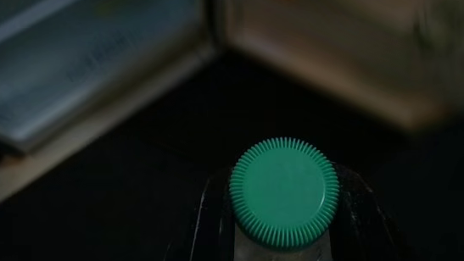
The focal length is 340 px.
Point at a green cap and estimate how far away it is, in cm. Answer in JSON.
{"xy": [283, 181], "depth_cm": 8.4}
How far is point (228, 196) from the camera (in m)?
0.085
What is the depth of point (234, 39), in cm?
72.6
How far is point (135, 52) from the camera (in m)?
0.686
